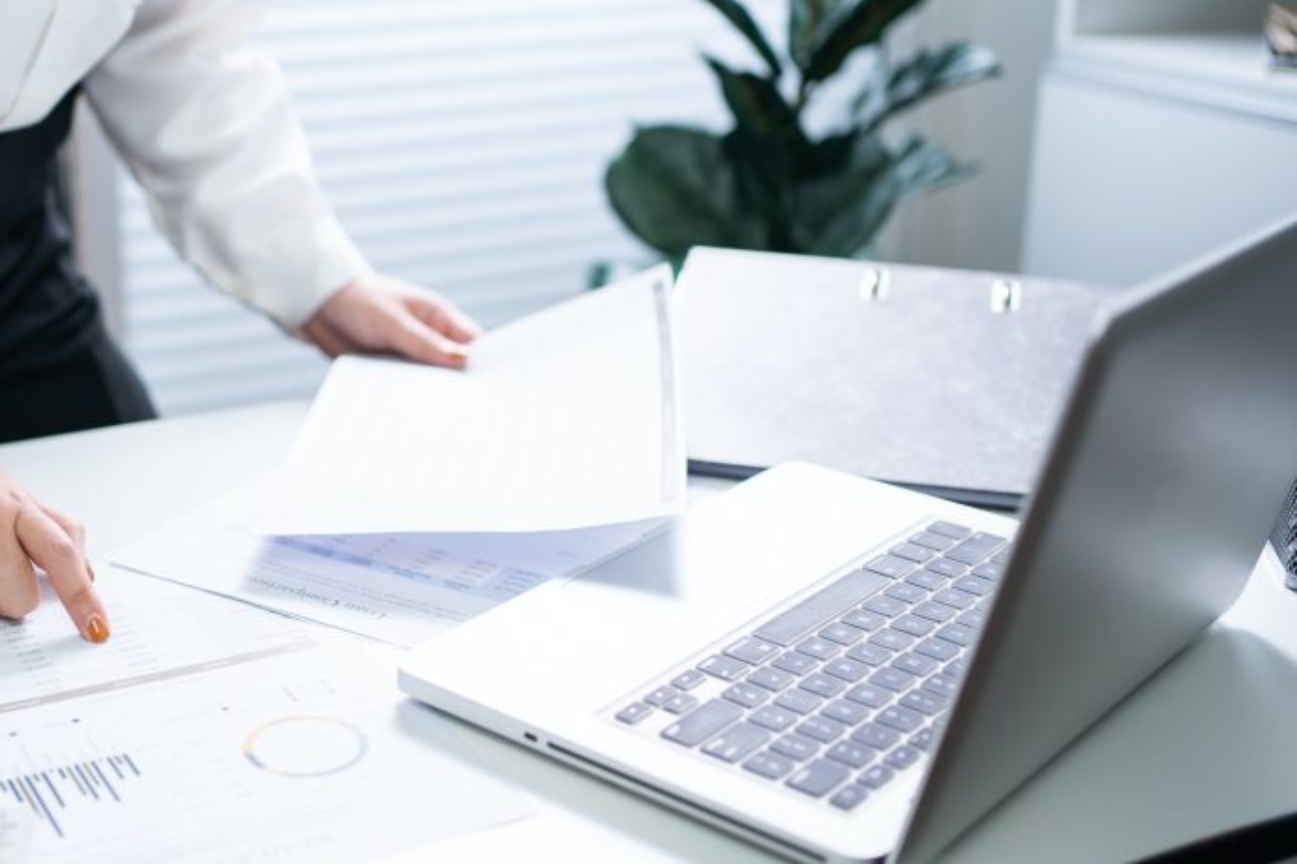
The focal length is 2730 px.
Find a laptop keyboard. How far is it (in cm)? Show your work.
Position in the image: (836, 673)
Edge pixels: (675, 744), (1005, 557)
Apparent size = √((1005 − 675)² + (744 − 557)²) = 379 px
Physical size ≈ 18.2 cm
Depth = focal length × physical size ÷ apparent size = 2730 × 18.2 ÷ 379 = 131.1 cm
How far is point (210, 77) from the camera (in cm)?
192.0
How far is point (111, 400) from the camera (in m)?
1.971
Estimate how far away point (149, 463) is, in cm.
165.2
